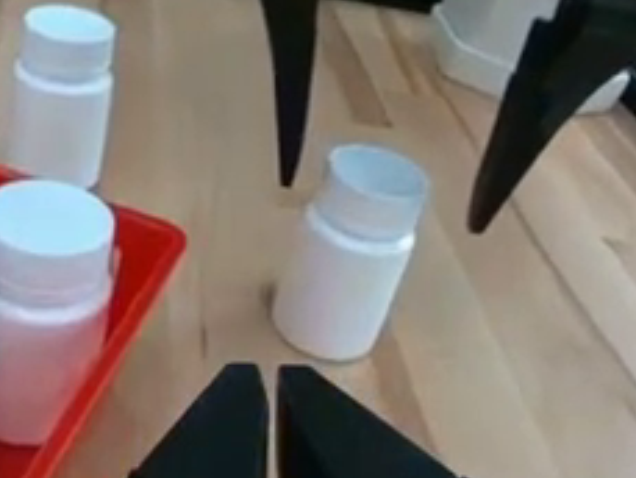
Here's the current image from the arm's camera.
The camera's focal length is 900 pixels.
point-to-point distance the surface at column 237, row 312–the surface at column 12, row 298:
12.5 centimeters
the surface at column 606, row 229 / the surface at column 612, row 151 distance:
10.1 centimeters
depth to the surface at column 12, row 298:
22.7 centimeters
the surface at column 612, row 151 depth from viewpoint:
56.2 centimeters
closer to viewer the surface at column 529, row 268 vs the surface at column 395, row 204:
The surface at column 395, row 204
viewer distance to the surface at column 606, row 229:
47.7 centimeters
